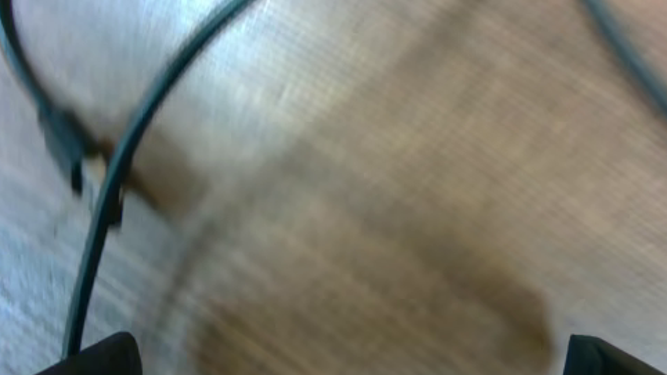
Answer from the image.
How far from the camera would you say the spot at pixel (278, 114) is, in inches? Somewhere near 4.5 inches.
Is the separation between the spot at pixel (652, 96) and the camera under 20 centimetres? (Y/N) Y
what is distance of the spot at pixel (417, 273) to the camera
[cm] 10.7 centimetres from the camera.
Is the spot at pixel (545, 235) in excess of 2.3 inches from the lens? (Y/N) Y
